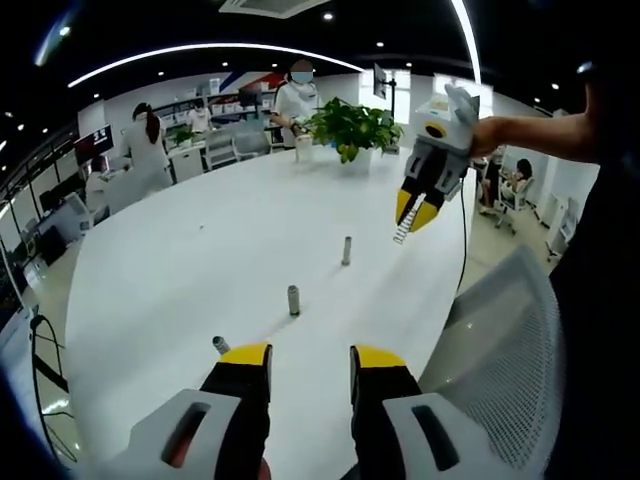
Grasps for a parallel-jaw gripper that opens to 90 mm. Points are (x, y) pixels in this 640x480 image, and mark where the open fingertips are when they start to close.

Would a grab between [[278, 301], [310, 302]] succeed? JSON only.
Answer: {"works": true}

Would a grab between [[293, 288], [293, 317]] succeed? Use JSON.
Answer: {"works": true}

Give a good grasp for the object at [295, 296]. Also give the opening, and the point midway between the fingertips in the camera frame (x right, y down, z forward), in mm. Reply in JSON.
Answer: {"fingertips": [[279, 305], [309, 298]], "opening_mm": 44, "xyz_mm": [-29, 76, 295]}

